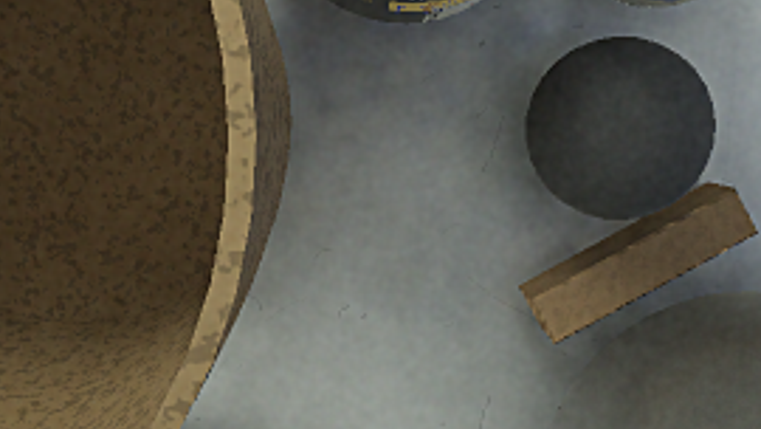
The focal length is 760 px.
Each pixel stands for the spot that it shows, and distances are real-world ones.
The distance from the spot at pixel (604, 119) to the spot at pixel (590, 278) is 4.9 centimetres.
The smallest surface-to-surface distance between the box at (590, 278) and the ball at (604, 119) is 0.7 centimetres.
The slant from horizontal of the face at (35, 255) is 0 deg.
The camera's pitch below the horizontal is 82 deg.
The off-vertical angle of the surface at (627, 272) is 89 deg.
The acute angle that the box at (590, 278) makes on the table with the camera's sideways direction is 29 deg.
